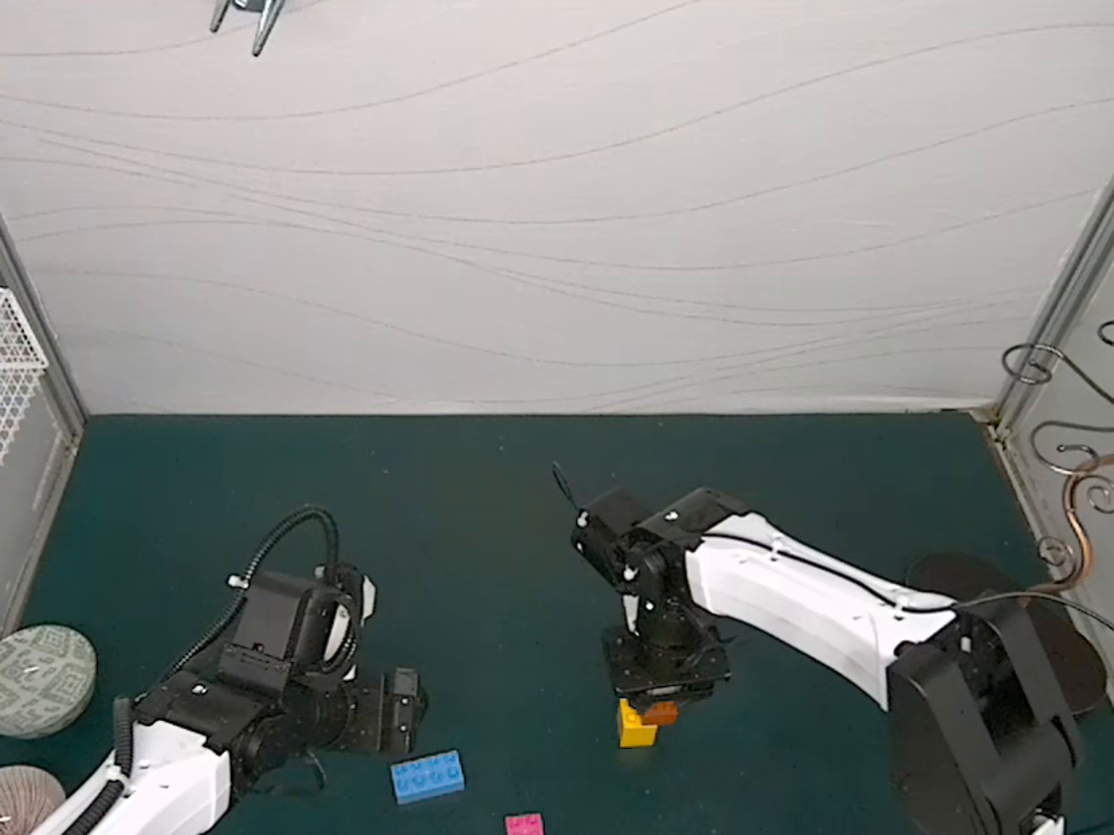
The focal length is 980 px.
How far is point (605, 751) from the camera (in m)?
0.959
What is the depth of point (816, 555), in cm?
64.2
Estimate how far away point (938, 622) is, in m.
0.554
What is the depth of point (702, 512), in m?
0.712
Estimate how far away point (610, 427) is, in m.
1.241
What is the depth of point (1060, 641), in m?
1.017
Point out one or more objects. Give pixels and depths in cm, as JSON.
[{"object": "blue long lego brick", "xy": [418, 780], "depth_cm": 91.6}, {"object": "pink lego brick", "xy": [526, 831], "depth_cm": 88.1}, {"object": "metal scroll cup stand", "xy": [1102, 449], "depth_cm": 81.6}, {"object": "grey green round plate", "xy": [27, 682], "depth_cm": 97.7}]
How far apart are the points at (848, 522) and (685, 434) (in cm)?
22.5
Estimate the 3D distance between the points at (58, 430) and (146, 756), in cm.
81.2
